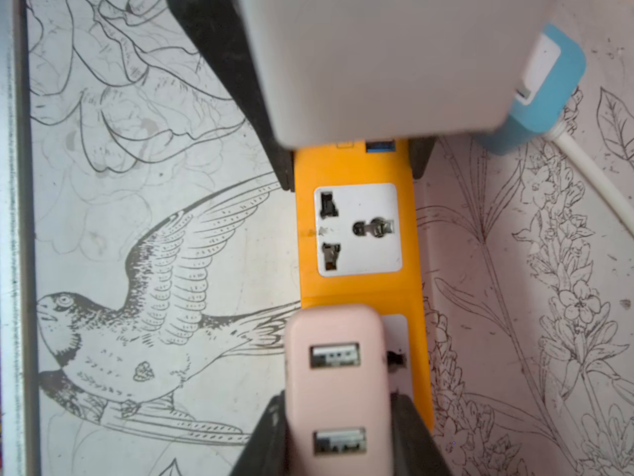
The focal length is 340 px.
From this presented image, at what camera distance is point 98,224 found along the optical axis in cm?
16.3

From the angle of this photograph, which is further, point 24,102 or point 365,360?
point 24,102

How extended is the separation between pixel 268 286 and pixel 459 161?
0.378 ft

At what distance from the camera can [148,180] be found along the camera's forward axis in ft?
0.542

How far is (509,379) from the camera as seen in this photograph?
16.7 cm

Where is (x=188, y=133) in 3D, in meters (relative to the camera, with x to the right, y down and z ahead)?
(-0.062, -0.048, 0.168)

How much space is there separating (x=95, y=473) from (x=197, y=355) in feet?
0.197

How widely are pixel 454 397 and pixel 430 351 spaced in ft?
0.079

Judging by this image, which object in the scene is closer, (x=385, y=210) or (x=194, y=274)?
(x=385, y=210)

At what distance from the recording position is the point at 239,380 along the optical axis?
0.527ft

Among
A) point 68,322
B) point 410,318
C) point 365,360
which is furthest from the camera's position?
point 68,322

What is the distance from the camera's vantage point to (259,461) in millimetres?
74

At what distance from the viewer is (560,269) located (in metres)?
0.172

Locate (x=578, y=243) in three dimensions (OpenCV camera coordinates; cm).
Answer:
(14.1, 0.2, 17.3)

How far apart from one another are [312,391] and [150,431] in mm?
112

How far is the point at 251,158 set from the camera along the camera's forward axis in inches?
6.62

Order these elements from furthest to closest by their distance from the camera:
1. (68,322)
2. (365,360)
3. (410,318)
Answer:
1. (68,322)
2. (410,318)
3. (365,360)

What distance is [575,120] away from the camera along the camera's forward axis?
178 mm

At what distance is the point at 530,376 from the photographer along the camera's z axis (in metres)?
0.167

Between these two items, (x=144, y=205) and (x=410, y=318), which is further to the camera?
(x=144, y=205)

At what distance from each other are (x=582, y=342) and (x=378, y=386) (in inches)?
5.96

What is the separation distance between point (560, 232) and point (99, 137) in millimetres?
237

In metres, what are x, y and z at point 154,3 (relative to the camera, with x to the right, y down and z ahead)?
(-0.081, -0.110, 0.171)
